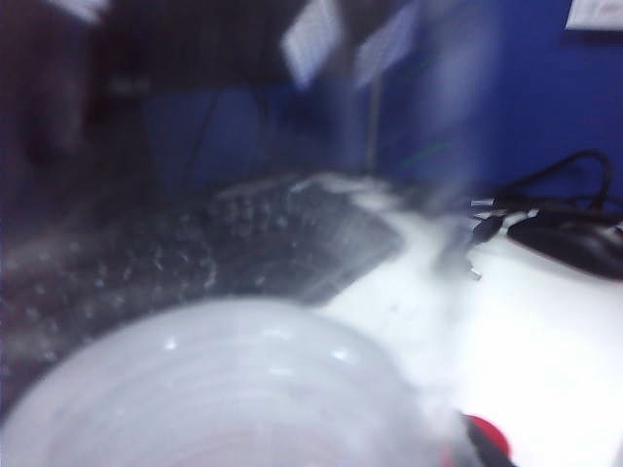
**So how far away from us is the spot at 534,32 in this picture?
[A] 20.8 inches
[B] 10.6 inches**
A

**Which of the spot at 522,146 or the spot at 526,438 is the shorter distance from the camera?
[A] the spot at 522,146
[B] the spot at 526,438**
B

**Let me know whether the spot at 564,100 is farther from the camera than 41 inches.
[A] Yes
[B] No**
B

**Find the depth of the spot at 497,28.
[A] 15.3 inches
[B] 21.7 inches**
B

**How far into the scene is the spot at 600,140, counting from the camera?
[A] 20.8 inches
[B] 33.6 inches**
A

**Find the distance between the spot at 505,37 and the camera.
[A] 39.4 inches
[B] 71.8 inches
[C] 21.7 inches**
C

